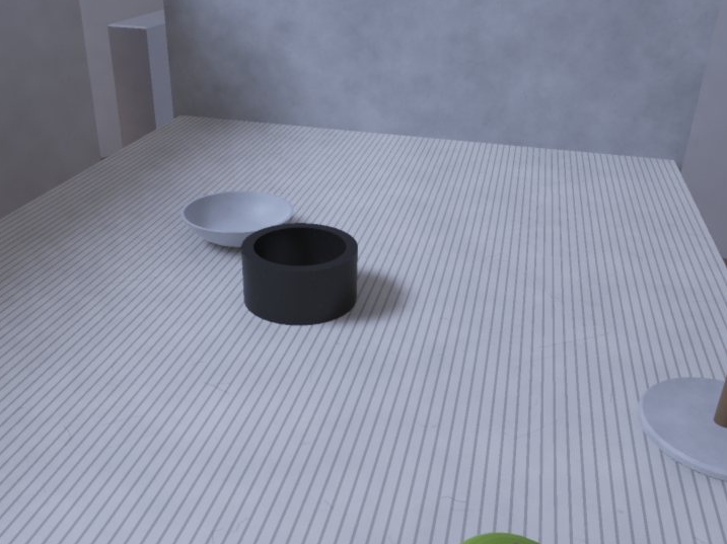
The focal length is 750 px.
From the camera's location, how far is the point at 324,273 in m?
0.575

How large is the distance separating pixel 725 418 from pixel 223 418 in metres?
0.322

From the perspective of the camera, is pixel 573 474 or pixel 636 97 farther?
pixel 636 97

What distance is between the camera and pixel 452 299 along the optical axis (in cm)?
63.7

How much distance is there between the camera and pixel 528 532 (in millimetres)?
402

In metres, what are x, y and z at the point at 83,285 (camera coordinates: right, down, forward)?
(-0.240, 0.011, 0.640)

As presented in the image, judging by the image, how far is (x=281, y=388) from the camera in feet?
1.686

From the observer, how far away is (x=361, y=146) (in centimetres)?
102.2

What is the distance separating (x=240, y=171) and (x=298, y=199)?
116 mm

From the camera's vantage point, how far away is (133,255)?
2.279ft

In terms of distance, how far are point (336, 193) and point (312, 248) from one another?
21.4 cm

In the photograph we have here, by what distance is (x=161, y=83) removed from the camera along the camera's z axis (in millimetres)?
1744

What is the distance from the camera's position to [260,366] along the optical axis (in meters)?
0.538

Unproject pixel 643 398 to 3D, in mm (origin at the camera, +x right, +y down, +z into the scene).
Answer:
(189, 86, 502)

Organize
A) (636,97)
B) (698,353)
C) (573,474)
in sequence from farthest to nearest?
(636,97), (698,353), (573,474)

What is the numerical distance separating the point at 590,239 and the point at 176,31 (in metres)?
0.673

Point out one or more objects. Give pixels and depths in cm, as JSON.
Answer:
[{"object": "bowl", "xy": [234, 215], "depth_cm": 76.8}]
